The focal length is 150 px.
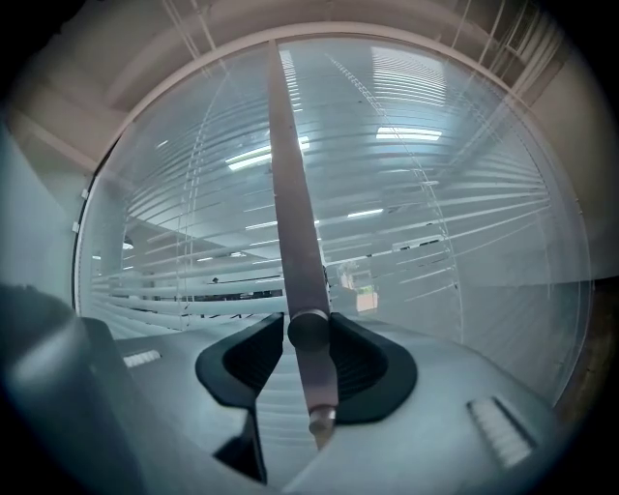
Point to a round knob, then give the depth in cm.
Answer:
(308,332), 9.4 cm

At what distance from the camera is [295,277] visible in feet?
0.34

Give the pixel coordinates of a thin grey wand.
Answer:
[295, 243]
